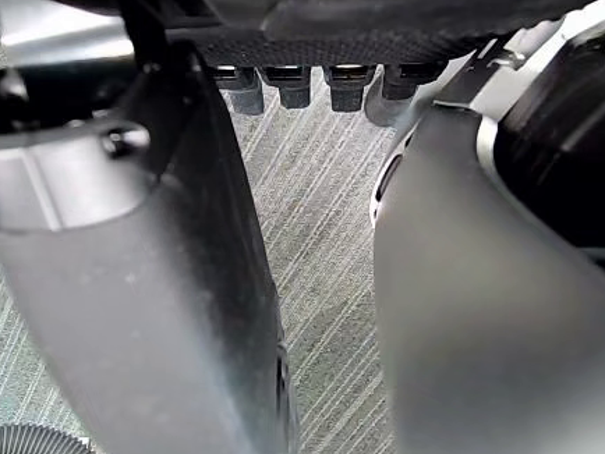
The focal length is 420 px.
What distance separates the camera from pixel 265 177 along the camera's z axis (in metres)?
0.69

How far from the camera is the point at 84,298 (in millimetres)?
49

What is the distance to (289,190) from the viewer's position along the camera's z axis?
0.69 m

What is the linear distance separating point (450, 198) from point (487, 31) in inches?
1.50

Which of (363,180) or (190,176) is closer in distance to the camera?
(190,176)

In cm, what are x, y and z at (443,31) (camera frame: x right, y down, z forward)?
(2.0, -2.8, 5.7)

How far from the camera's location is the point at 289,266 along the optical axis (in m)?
0.74

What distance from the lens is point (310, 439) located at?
33.25 inches

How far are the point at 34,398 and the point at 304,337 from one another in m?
0.60

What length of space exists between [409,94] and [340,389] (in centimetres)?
75.6

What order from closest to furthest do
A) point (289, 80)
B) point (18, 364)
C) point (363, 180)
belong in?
1. point (289, 80)
2. point (363, 180)
3. point (18, 364)

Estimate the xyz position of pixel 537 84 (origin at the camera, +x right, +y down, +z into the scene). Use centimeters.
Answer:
(8.3, -5.1, 14.5)

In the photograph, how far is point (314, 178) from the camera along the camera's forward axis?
676mm

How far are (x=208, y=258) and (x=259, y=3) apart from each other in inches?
1.24

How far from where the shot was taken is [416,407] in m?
0.07

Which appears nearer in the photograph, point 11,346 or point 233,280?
point 233,280

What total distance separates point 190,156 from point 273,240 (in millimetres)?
675

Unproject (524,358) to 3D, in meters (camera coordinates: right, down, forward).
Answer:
(0.026, 0.015, 0.051)

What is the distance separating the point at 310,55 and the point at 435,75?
40 millimetres

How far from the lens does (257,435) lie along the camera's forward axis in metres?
0.07

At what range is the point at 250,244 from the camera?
64 millimetres

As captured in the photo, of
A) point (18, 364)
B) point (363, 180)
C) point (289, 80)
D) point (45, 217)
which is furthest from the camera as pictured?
point (18, 364)

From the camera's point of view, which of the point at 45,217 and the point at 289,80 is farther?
the point at 289,80
